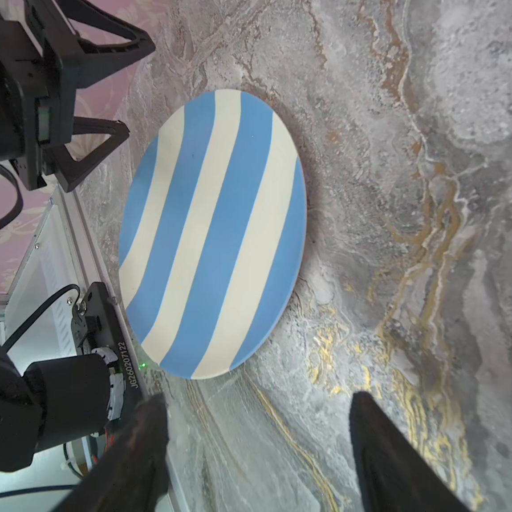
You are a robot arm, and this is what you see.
With respect to the fingers, the striped plate located at (214, 210) is located on the left.
The depth of the striped plate located at (214, 210) is 9 in.
